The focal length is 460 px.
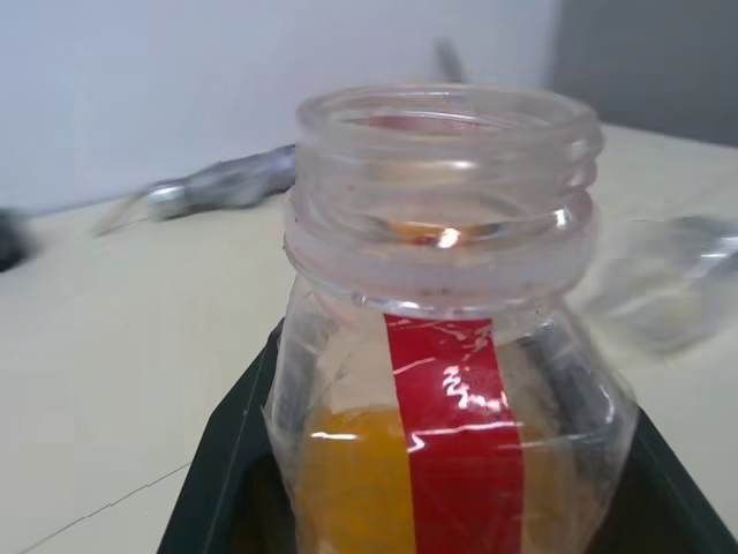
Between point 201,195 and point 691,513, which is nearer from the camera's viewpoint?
point 691,513

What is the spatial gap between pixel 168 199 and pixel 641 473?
0.466 m

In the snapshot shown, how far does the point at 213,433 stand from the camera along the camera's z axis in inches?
2.58

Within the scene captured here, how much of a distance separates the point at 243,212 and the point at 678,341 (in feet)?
1.234

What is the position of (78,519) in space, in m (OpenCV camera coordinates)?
(-0.121, 0.101, 0.187)

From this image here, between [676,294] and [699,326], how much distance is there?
32mm

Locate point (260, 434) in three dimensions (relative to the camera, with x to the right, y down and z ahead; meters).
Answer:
(-0.015, 0.022, 0.064)

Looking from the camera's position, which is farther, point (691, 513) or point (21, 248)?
point (21, 248)

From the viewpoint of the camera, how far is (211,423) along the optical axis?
68 mm

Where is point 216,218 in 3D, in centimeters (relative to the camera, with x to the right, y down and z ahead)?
(-15.0, -5.9, 44.8)

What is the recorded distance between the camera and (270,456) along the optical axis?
6.3 cm

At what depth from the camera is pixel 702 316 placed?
28.4 cm

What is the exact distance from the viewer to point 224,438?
6.4 centimetres

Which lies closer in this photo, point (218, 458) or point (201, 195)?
point (218, 458)

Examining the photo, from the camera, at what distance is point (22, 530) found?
185mm

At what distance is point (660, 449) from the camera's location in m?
0.066

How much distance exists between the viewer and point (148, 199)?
46.8cm

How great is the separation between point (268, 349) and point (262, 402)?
0.49 inches

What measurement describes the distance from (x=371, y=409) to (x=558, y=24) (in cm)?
97.3

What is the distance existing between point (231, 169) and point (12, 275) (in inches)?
8.29

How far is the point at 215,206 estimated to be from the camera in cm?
46.4
